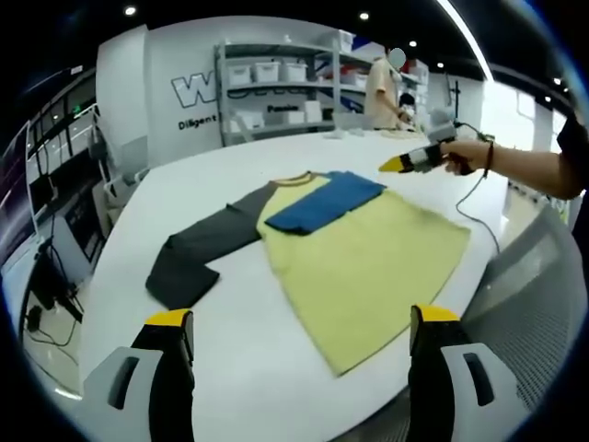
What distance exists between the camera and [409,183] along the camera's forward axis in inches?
19.33

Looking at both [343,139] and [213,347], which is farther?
[343,139]

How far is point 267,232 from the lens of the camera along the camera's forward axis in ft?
1.043

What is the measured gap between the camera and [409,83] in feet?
10.359

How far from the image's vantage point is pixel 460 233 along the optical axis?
0.293 m

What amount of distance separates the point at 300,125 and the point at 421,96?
3.658m

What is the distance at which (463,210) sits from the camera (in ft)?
1.191

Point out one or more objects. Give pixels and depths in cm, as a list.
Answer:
- brown collar (295, 179): 51.3 cm
- wide blue cloth sleeve (327, 200): 40.4 cm
- long dark grey cloth sleeve (199, 251): 28.8 cm
- big white worktop (239, 340): 17.2 cm

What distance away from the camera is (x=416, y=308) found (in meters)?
0.090

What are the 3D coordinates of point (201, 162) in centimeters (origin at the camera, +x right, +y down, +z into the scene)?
(-44.6, -26.6, 78.9)

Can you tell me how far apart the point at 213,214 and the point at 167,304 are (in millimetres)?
226

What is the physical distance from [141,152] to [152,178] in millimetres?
1332

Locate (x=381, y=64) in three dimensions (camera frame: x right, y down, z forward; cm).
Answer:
(76.5, -143.3, 124.8)

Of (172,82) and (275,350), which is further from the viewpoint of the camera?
(172,82)

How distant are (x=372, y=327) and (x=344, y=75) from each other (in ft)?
11.357

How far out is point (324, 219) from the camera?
0.344m

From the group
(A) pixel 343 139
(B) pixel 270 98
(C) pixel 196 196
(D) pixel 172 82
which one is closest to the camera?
(C) pixel 196 196

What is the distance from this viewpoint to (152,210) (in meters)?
0.428
